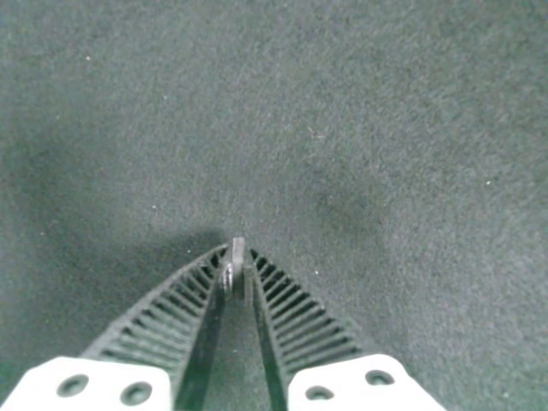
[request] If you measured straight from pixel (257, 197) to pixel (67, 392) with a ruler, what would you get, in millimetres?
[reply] 82
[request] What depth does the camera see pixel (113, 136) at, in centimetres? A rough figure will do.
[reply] 15
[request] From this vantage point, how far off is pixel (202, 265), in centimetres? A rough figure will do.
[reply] 11
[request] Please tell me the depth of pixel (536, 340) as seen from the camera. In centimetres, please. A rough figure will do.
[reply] 12
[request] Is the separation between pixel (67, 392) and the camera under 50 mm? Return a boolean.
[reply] false
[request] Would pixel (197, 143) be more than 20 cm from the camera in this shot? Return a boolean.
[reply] false
